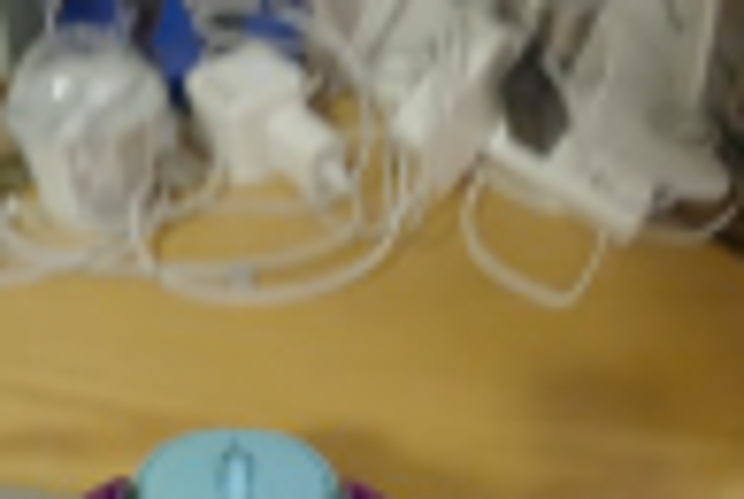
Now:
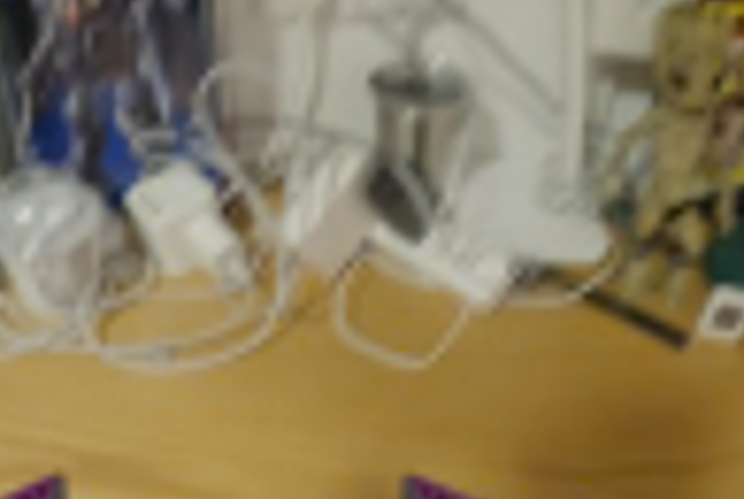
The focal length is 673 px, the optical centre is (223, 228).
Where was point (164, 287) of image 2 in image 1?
[235, 197]
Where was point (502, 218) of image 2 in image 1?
[622, 142]
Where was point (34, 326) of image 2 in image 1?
[63, 240]
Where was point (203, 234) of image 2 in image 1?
[290, 128]
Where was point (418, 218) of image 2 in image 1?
[552, 127]
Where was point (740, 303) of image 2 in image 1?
out of view
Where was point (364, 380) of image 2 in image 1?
[501, 318]
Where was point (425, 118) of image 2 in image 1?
[556, 12]
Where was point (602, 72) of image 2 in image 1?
out of view
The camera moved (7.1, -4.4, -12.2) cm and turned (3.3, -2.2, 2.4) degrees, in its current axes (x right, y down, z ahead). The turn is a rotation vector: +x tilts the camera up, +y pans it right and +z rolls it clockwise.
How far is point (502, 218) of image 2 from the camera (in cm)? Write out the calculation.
Match in image 1: (622, 142)
Lens distortion: too large to triangulate
Depth ≈ 55.3 cm
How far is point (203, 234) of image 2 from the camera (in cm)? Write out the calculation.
Match in image 1: (290, 128)
Lens distortion: small
Corrected for the turn = (290, 128) rotated by (-3.3, 2.2, -2.4) degrees = (312, 164)
Disparity in x = 312 - 203 = 109 px
Pixels from centre = 312 - 223 = 89 px
Depth = (focal length · move right - pixels from centre · move ahead) / disparity = (673 · 7.1 - 89 · (-12.2)) / 109 = (4778.3 - (-1085.8)) / 109 = 5864.1 / 109 = 53.8 cm
